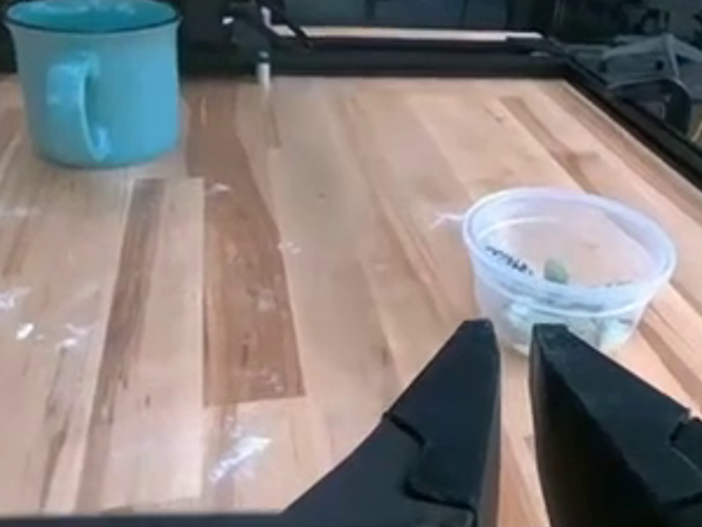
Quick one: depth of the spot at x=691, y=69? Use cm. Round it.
Approximately 332 cm
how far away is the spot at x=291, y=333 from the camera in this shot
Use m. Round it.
Approximately 0.38 m
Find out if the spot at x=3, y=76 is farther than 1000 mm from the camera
No
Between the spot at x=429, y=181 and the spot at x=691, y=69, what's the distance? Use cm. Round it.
Approximately 329 cm
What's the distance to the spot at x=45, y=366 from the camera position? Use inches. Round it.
Approximately 14 in
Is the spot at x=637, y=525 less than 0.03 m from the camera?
No
